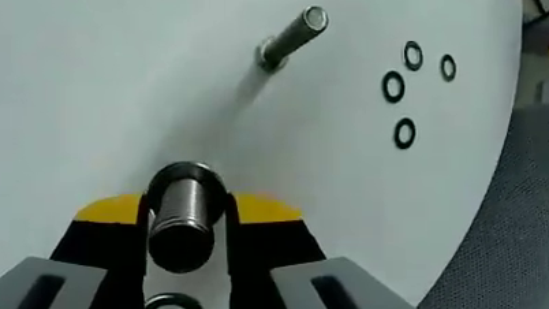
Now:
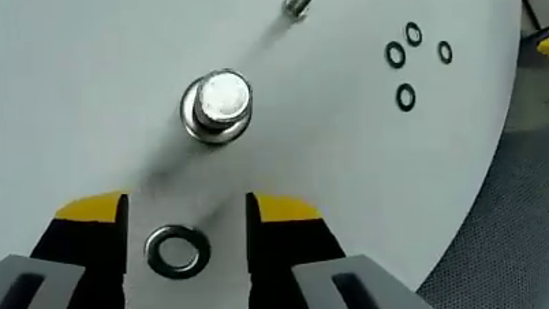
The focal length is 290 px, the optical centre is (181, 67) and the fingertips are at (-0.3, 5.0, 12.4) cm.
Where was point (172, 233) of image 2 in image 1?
[164, 301]
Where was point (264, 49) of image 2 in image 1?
[243, 99]
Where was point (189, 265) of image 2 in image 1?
out of view
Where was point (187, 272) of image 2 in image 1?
out of view
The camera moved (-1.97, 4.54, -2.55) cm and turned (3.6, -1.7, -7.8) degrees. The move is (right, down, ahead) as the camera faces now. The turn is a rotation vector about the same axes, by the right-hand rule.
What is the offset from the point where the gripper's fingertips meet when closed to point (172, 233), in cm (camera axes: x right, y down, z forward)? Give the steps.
Same point in image 1: (164, 301)
Lens distortion: too large to triangulate
Estimated depth ≈ 14.2 cm
Right of the camera ≈ -0.5 cm
Down from the camera ≈ 9.2 cm
Offset = (right, down, depth) − fingertips = (-0.5, 9.2, 14.2) − (-0.3, 5.0, 12.4) = (-0.2, 4.2, 1.8) cm
Would closing now pinch that exact spot? no
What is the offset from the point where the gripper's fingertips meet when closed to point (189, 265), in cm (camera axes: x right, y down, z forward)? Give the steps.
Same point in image 1: out of view, so can't triangulate
Estimated depth ≈ 13.7 cm
Right of the camera ≈ 0.5 cm
Down from the camera ≈ 11.3 cm
Offset = (right, down, depth) − fingertips = (0.5, 11.3, 13.7) − (-0.3, 5.0, 12.4) = (0.8, 6.3, 1.3) cm
Would closing now pinch that exact spot? no
